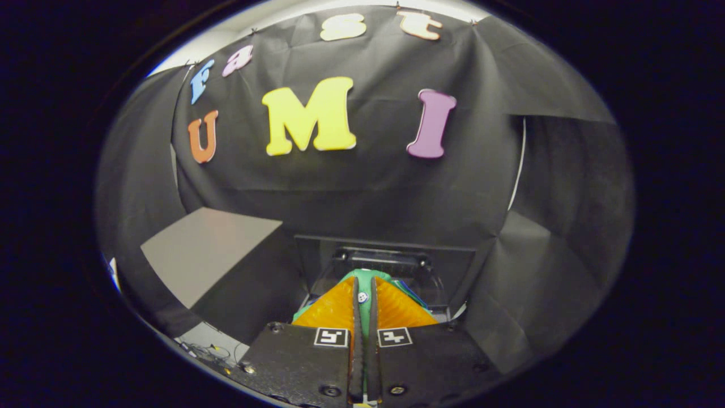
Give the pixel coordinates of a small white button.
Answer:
[362, 297]

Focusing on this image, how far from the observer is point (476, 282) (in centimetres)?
70.8

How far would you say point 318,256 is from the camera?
1.300 ft

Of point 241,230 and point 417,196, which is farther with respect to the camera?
point 417,196

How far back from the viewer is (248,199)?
0.788 metres

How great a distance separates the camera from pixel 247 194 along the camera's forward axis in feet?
2.540

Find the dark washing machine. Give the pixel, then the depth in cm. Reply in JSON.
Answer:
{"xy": [385, 249], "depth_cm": 35.9}

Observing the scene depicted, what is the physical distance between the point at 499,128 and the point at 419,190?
0.440 m

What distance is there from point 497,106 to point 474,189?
1.302 ft

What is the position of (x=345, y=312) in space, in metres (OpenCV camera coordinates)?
(-0.012, 0.065, 0.090)

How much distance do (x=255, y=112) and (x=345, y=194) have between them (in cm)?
57.1

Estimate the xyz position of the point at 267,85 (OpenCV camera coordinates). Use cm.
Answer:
(-39.8, -57.9, 49.1)

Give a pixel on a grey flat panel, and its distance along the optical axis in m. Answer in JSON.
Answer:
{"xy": [210, 249], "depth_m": 0.275}

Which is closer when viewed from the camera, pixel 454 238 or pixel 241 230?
pixel 241 230

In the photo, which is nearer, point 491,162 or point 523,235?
point 523,235

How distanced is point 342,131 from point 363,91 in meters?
0.183

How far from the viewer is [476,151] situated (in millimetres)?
580

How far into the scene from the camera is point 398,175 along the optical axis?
702 mm

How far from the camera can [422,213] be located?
0.785m

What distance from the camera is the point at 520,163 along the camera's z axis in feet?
1.551
